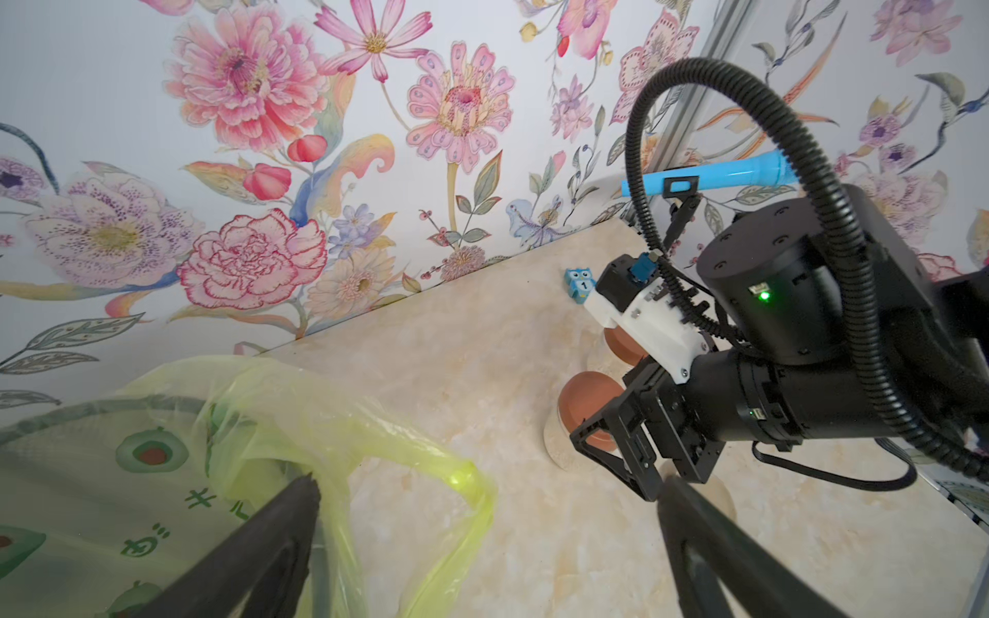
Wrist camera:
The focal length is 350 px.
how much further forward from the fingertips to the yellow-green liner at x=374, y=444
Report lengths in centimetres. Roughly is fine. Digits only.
9
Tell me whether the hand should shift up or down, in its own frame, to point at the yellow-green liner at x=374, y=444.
down
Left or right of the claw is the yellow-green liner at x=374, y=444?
left
